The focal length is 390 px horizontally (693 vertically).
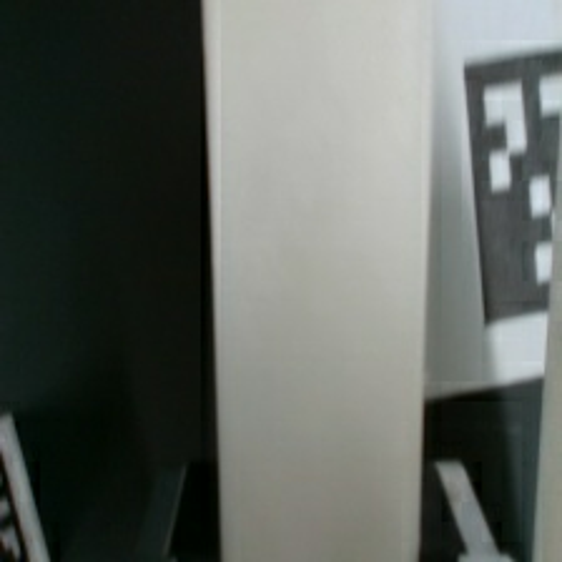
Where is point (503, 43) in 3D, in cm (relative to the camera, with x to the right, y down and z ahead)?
(7.0, -4.2, 12.8)

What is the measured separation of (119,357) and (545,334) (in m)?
0.132

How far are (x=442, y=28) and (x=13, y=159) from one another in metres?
0.136

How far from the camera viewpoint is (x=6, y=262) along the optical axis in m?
0.121

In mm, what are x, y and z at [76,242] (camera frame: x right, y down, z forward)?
(-64, -6, 121)

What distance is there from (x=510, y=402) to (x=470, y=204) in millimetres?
37

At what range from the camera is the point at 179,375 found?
4.76 inches

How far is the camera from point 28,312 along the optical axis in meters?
0.120

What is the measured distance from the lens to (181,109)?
12.4 centimetres

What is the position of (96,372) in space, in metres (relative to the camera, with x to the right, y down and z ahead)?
(-0.057, 0.016, 0.120)

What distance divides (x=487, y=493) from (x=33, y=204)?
148mm

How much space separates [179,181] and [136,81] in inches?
0.87

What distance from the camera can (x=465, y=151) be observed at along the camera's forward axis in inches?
4.97

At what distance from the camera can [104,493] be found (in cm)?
11.9

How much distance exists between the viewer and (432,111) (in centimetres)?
12.6

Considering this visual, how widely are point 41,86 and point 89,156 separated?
0.019 meters

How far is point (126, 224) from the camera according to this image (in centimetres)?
12.2

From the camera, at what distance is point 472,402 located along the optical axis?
123 millimetres
